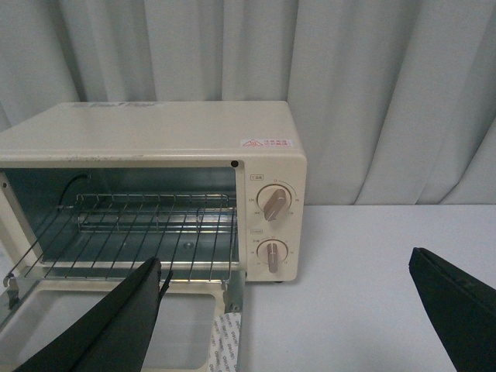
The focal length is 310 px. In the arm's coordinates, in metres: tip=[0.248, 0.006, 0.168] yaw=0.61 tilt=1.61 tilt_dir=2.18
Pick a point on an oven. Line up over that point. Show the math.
Oven: pixel (194, 185)
Where the gripper would land: below the image
Error right in the image ≈ -0.100 m
Error up in the image ≈ 0.369 m
Image right, in the arm's axes = (cos(yaw), sin(yaw)) = (cos(0.61), sin(0.61)) = (0.820, 0.573)
Image up, in the arm's axes = (-sin(yaw), cos(yaw)) = (-0.573, 0.820)
Move = error right × image right + error up × image up = -0.100 × (0.820, 0.573) + 0.369 × (-0.573, 0.820) = (-0.293, 0.245) m
Goal = tip + move = (0.248, 0.006) + (-0.293, 0.245) = (-0.045, 0.251) m
Distance to move = √((-0.293)² + 0.245²) = 0.382 m
Already lined up (within 0.02 m)? 0.382 ≥ 0.02, so no
